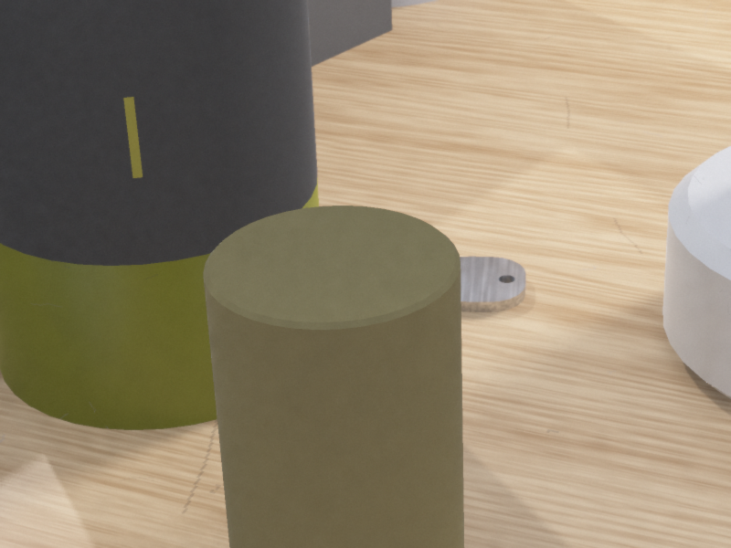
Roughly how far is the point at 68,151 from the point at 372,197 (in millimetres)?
139

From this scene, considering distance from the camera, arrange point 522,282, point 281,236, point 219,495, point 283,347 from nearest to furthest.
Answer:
point 283,347 < point 281,236 < point 219,495 < point 522,282

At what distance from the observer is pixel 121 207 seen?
33.3 centimetres

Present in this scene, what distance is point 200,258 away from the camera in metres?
0.34

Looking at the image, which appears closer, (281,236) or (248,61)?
(281,236)

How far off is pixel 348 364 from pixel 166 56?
0.365ft

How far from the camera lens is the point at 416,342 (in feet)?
0.76

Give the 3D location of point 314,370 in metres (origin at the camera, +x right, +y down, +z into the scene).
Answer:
(-0.007, 0.013, 0.229)

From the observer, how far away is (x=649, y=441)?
1.138 ft

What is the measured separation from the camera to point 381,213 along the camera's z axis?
25.5 centimetres

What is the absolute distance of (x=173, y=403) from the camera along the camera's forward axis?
35.5 centimetres

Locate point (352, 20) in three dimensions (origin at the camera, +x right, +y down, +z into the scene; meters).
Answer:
(-0.004, -0.083, 0.549)

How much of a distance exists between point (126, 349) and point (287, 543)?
0.369 feet

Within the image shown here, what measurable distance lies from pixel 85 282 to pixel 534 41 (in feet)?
0.82

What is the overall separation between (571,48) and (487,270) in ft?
0.52

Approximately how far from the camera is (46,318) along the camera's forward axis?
35.1 cm

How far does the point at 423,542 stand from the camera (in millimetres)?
248

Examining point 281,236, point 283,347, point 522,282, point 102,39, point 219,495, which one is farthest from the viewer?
point 522,282

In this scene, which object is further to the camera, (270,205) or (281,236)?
(270,205)

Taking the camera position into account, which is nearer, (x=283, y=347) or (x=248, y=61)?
(x=283, y=347)

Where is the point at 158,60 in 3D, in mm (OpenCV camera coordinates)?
(-39, -41, 319)

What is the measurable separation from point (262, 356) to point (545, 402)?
0.14m

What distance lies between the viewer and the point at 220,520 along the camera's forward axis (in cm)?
32.9
